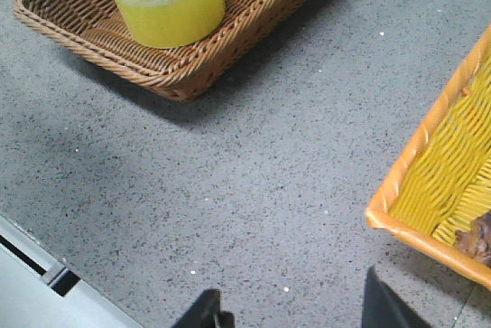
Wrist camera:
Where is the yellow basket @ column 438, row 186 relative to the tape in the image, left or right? Right
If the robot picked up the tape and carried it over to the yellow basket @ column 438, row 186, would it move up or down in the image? Down
